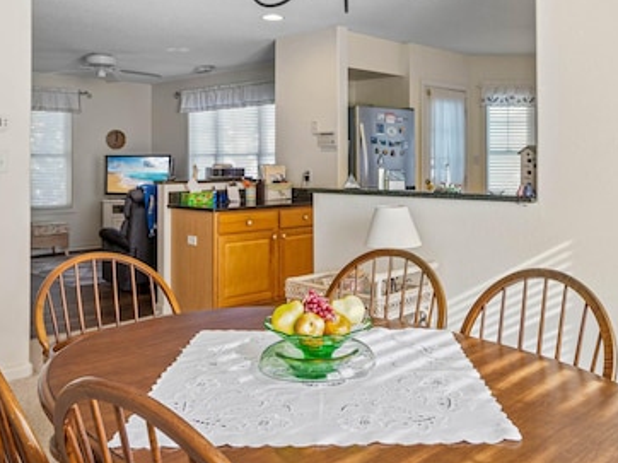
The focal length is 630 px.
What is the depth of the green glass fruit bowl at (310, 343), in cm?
140.0
